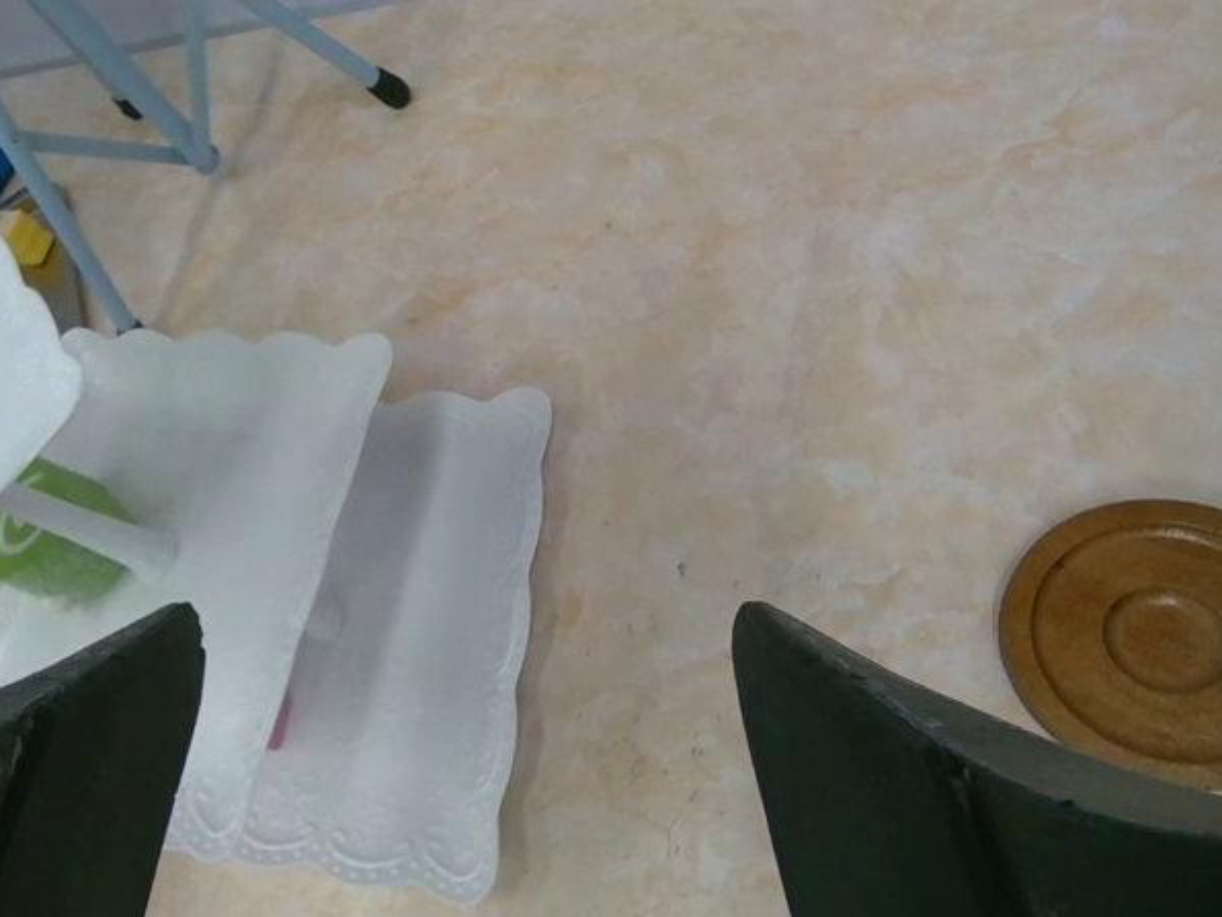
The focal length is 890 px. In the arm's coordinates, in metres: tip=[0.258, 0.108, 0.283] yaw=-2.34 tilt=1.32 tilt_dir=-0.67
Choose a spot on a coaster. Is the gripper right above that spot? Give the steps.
Coaster: at (1175, 624)
Going straight down, the gripper lands at: (711, 795)
Offset right in the picture: about 0.181 m
Offset up in the picture: about 0.053 m
Picture right, in the arm's axes = (cos(yaw), sin(yaw)) = (cos(-2.34), sin(-2.34)) = (-0.696, -0.718)
Picture up, in the arm's axes = (-sin(yaw), cos(yaw)) = (0.718, -0.696)
Move = offset right * picture right + offset up * picture up = 0.181 * (-0.696, -0.718) + 0.053 * (0.718, -0.696) = (-0.088, -0.167) m
New position = tip + move = (0.258, 0.108) + (-0.088, -0.167) = (0.170, -0.059) m
Distance to move = sqrt((-0.088)^2 + (-0.167)^2) = 0.189 m
Lined up (within 0.02 m)? 0.189 >= 0.02, so no
